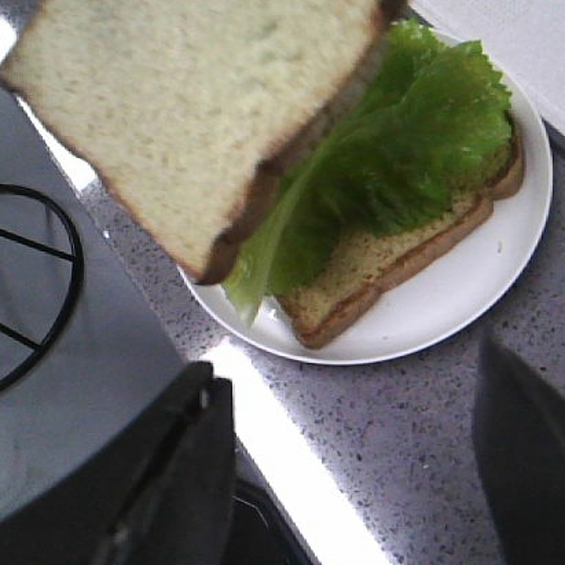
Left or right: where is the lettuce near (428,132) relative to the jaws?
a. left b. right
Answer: b. right
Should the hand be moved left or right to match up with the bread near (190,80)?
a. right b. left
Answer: b. left
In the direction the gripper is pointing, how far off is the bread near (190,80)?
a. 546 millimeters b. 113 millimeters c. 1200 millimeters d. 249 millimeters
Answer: b. 113 millimeters
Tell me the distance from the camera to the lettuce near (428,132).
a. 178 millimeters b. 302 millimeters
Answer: b. 302 millimeters
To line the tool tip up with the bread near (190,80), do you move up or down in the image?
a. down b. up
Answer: b. up
